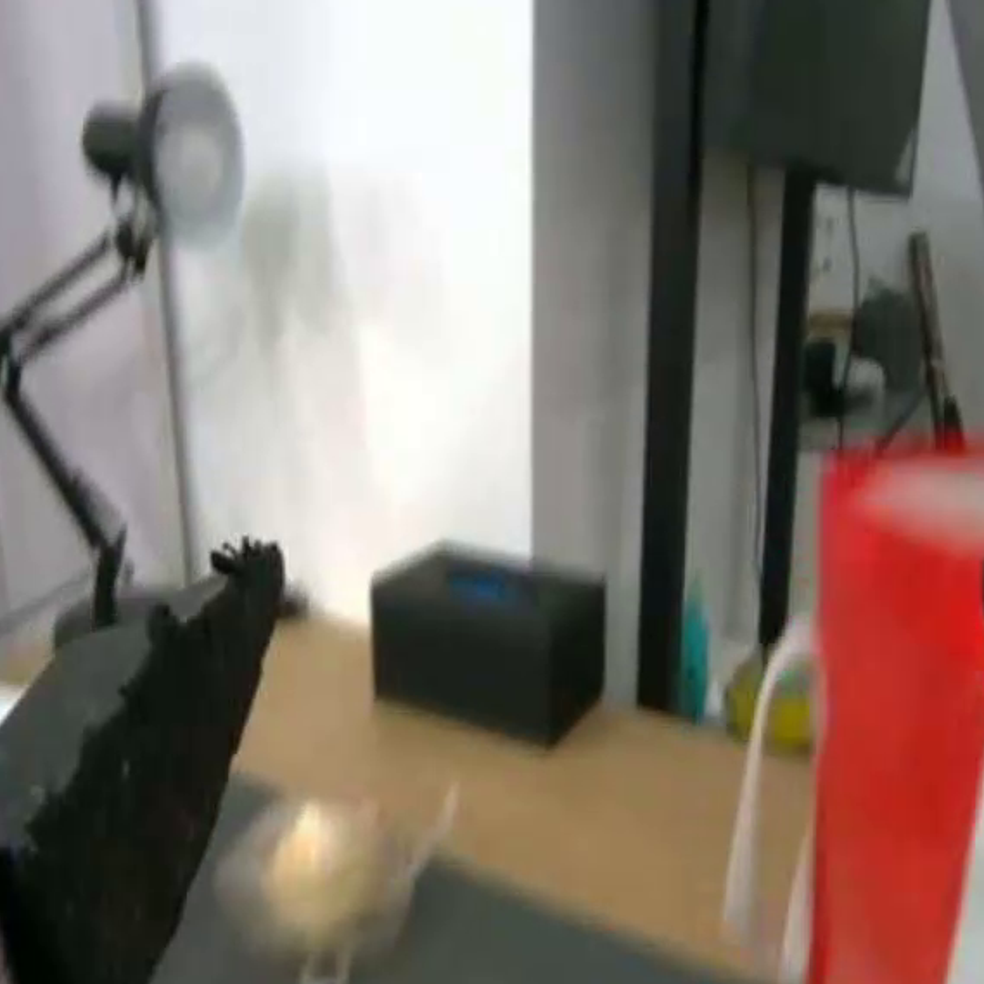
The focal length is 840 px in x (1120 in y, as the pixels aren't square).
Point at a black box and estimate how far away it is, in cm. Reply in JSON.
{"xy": [483, 637], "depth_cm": 76.9}
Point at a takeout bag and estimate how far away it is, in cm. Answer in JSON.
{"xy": [898, 780], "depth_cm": 21.6}
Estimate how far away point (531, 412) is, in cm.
85.1
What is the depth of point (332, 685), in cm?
87.5
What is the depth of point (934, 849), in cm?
20.4
